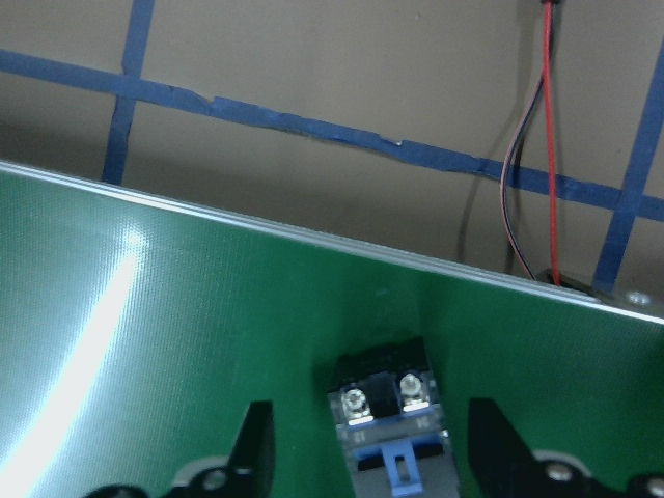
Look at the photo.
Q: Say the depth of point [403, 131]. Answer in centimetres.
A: About 22.0cm from the camera.
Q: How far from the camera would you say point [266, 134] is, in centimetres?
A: It's 22.5cm away.
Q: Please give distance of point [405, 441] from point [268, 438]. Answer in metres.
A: Straight line: 0.042m.
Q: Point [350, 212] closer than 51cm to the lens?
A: yes
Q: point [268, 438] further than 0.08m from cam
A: yes
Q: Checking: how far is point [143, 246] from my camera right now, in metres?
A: The camera is 0.161m from point [143, 246].
